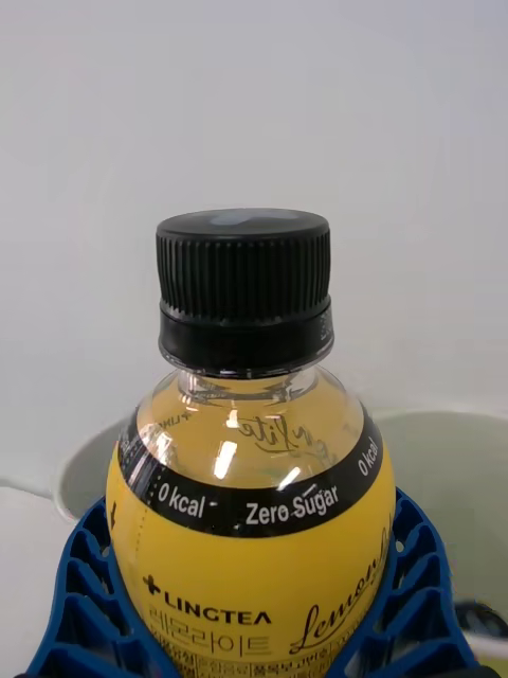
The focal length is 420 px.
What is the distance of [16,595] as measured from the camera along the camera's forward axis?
0.401m

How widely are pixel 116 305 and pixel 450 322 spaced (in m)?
0.313

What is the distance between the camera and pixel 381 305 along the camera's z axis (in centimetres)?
34.0

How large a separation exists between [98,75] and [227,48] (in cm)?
11.7

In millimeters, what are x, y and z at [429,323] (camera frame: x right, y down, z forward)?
(140, -13, 328)

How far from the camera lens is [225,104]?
0.341m

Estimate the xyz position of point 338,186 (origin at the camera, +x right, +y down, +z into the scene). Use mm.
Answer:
(69, -123, 332)

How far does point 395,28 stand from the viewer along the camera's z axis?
0.938 ft

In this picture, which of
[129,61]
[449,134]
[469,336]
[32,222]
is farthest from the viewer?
[32,222]

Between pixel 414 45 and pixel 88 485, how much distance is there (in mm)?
430

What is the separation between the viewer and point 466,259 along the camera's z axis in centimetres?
30.3

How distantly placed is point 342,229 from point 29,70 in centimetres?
31.7

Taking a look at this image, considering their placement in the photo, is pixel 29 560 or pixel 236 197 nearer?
pixel 236 197

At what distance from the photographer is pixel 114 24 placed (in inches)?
13.30

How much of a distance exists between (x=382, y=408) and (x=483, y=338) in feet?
0.334

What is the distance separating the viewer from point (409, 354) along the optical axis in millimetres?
343

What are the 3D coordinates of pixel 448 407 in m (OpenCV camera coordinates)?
(0.163, 0.056, 0.343)

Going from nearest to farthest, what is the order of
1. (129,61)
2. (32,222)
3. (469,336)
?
(469,336), (129,61), (32,222)

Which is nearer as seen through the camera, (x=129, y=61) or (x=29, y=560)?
(x=129, y=61)

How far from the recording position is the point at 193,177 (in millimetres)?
368

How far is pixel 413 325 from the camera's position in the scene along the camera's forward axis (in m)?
0.334

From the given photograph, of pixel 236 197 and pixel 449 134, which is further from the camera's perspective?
pixel 236 197

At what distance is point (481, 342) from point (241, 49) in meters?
0.294
